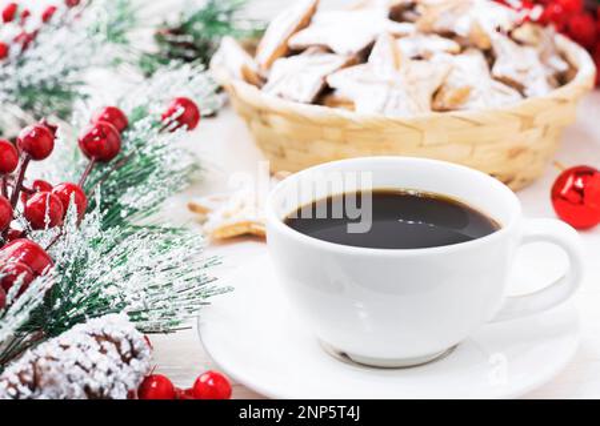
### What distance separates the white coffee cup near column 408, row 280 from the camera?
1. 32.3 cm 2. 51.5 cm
2.

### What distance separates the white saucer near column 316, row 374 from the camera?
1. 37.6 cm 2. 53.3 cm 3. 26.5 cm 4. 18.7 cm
2.

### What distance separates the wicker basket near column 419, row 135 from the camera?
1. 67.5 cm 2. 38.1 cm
1.

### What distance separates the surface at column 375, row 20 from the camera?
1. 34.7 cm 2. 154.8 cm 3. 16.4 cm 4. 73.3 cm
4.

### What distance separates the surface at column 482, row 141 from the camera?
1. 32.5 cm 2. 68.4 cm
2.

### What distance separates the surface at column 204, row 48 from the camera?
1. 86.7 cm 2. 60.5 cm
1.

